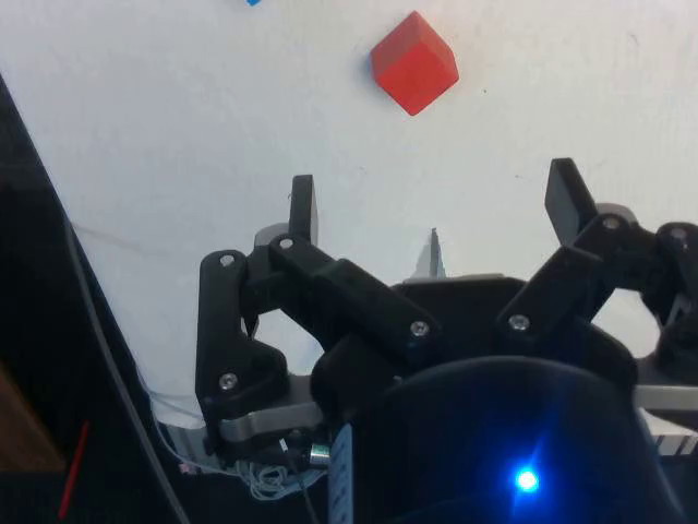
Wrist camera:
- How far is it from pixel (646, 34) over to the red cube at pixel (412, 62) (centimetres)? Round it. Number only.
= 20
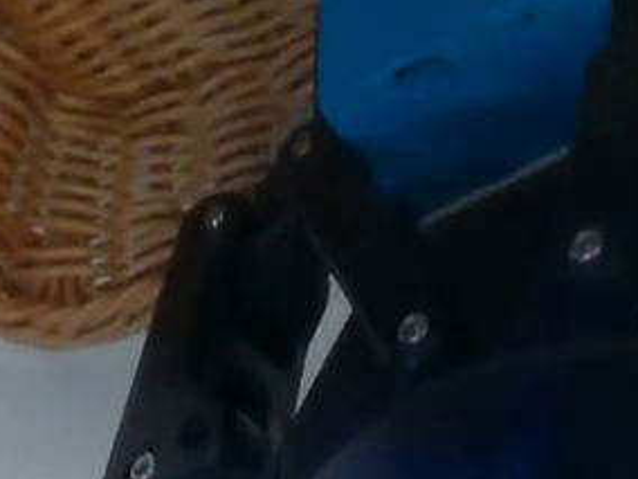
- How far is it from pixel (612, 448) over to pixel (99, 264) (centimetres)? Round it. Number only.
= 21
